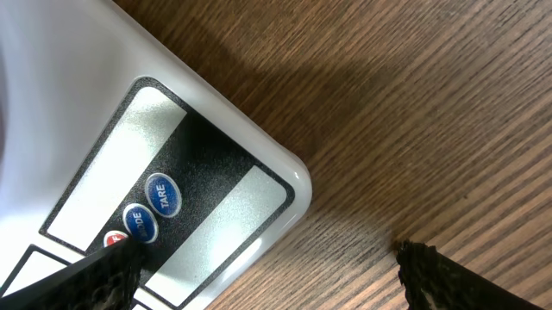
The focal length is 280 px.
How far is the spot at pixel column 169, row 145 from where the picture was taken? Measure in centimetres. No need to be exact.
8cm from the camera.
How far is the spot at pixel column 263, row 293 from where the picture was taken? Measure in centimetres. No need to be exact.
12cm from the camera.
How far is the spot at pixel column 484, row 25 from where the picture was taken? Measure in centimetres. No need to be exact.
8cm from the camera.
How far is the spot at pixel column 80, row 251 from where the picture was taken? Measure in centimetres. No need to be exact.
10cm from the camera.
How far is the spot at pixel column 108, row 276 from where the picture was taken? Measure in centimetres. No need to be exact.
8cm from the camera.
